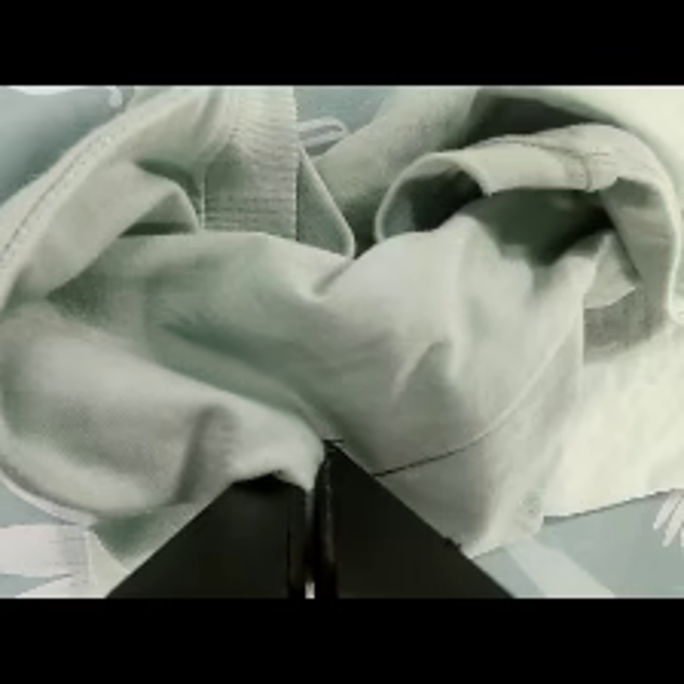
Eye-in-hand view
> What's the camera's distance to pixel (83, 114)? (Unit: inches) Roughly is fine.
The camera is 6 in from pixel (83, 114).
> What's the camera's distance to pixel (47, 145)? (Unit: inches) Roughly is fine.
The camera is 6 in from pixel (47, 145).
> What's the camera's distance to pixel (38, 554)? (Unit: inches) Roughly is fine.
The camera is 7 in from pixel (38, 554).
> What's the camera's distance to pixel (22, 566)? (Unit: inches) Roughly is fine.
The camera is 7 in from pixel (22, 566).
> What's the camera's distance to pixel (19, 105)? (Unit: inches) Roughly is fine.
The camera is 6 in from pixel (19, 105).
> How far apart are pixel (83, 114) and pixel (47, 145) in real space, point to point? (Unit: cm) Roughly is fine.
Estimated: 1 cm.
